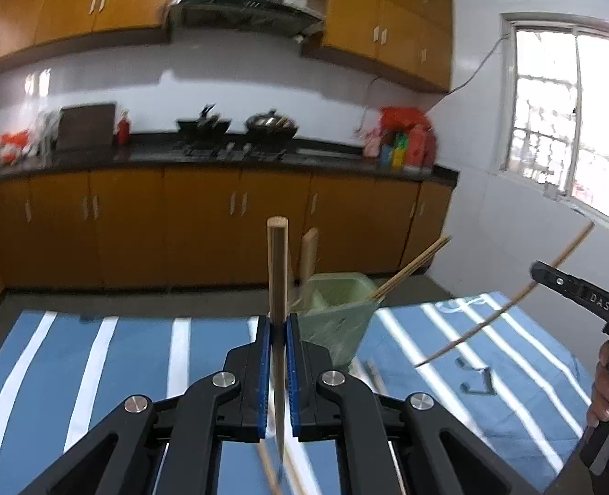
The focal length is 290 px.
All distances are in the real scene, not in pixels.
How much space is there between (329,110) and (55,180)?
1.793 meters

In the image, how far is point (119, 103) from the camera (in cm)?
135.0

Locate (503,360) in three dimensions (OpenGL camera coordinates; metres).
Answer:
(0.426, -0.231, -0.459)

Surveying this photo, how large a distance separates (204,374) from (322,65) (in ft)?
6.694

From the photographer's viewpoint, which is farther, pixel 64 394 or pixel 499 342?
pixel 499 342

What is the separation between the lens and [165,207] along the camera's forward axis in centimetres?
125.1

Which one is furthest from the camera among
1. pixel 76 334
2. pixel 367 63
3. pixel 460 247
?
pixel 460 247

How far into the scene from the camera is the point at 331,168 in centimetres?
149.0

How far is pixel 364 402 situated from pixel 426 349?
0.495 m

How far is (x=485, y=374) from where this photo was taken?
420mm

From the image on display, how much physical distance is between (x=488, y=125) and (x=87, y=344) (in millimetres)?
2253

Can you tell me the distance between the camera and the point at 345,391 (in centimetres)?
6.7

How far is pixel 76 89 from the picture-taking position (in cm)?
117.3

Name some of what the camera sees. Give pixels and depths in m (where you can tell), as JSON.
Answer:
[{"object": "window", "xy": [556, 136]}, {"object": "wooden chopstick", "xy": [278, 265], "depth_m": 0.098}, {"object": "blue striped tablecloth", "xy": [131, 367], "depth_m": 0.326}, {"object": "pale green perforated utensil holder", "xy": [337, 305]}]

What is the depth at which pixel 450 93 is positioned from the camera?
1.799 metres

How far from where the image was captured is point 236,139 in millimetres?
1680

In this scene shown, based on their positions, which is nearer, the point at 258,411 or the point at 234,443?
the point at 258,411

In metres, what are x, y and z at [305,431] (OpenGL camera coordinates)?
(0.001, -0.045, -0.060)
